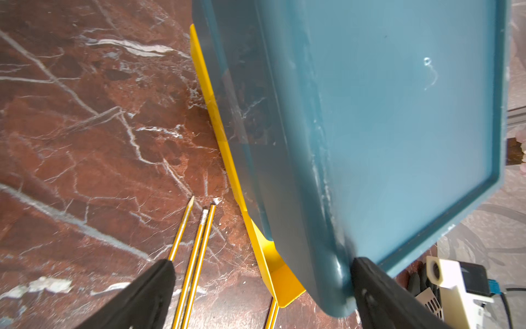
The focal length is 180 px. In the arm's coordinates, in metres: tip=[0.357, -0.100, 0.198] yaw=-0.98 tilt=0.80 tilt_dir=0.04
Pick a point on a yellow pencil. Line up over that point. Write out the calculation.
Yellow pencil: pixel (205, 210)
Where the gripper would land: (197, 226)
Error right in the picture ≈ 0.009 m
Error up in the picture ≈ 0.020 m
Picture right, in the arm's axes = (cos(yaw), sin(yaw)) = (cos(-0.98), sin(-0.98)) = (0.557, -0.830)
Picture up, in the arm's axes = (-sin(yaw), cos(yaw)) = (0.830, 0.557)
Move = error right × picture right + error up × picture up = 0.009 × (0.557, -0.830) + 0.020 × (0.830, 0.557) = (0.022, 0.004) m
Target = tip + move = (0.357, -0.100) + (0.022, 0.004) = (0.379, -0.096) m
Length of the move = √(0.022² + 0.004²) = 0.022 m
Lined up before moving (within 0.02 m)? 0.022 ≥ 0.02, so no
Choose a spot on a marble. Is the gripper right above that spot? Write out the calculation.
Marble: pixel (110, 152)
Where the gripper would land: (197, 226)
Error right in the picture ≈ -0.107 m
Error up in the picture ≈ 0.088 m
Picture right, in the arm's axes = (cos(yaw), sin(yaw)) = (cos(-0.98), sin(-0.98)) = (0.557, -0.830)
Picture up, in the arm's axes = (-sin(yaw), cos(yaw)) = (0.830, 0.557)
Move = error right × picture right + error up × picture up = -0.107 × (0.557, -0.830) + 0.088 × (0.830, 0.557) = (0.013, 0.138) m
Target = tip + move = (0.357, -0.100) + (0.013, 0.138) = (0.370, 0.038) m
Length of the move = √(0.013² + 0.138²) = 0.139 m
Lined up (within 0.02 m)? 0.139 ≥ 0.02, so no
